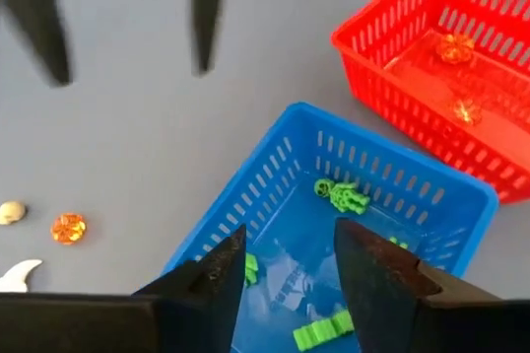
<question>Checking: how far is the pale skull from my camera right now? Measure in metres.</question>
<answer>0.256 metres</answer>
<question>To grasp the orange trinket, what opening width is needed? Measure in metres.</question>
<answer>0.027 metres</answer>
